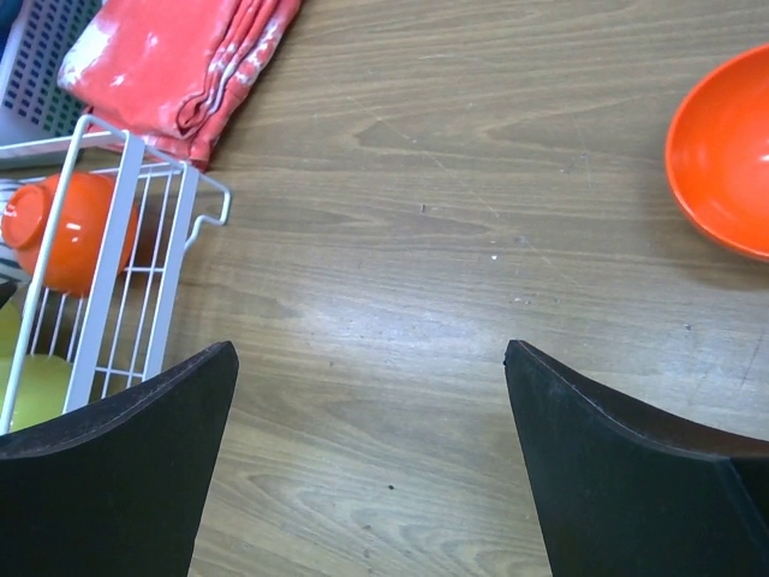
- Are my finger tips less than 40 centimetres off from the upright orange bowl @ column 727, row 150?
- Yes
